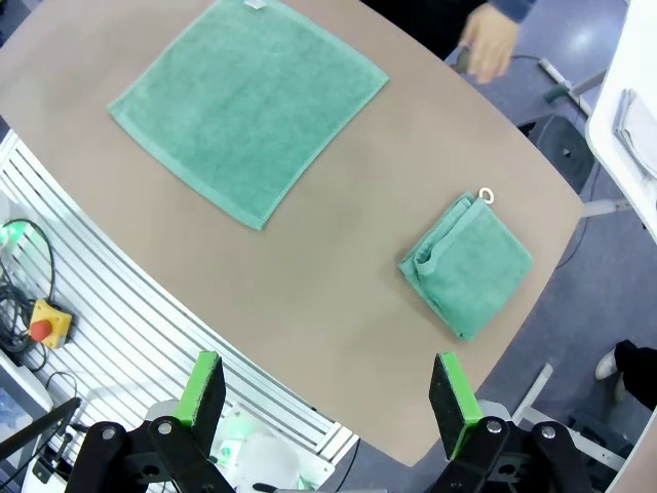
1. What's the z-distance of the spot at <626, 327> from the camera?
It's roughly 164.8 cm from the lens.
2. Estimate the distance between the camera and the spot at <306, 437>.
That's 67.1 cm.
3. What's the camera depth reading for the spot at <415, 134>?
Depth: 57.5 cm.
